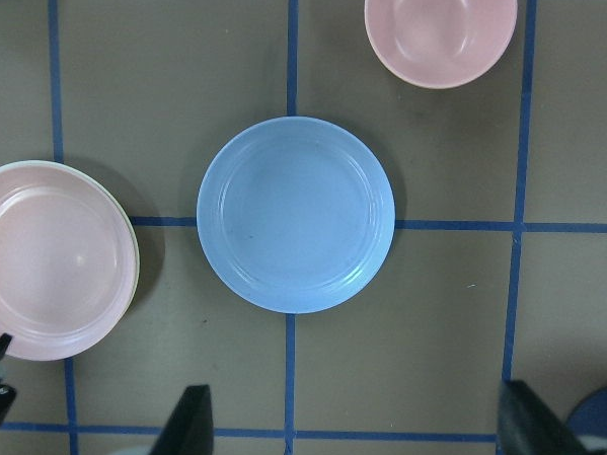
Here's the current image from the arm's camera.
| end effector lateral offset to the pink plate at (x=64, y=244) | left by 28.3 centimeters |
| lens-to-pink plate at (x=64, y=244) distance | 50.3 centimeters |
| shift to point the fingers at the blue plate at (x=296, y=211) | left by 3.5 centimeters / up by 3.4 centimeters |
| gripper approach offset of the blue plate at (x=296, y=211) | 34.2 centimeters |
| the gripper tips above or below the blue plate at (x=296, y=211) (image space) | below |
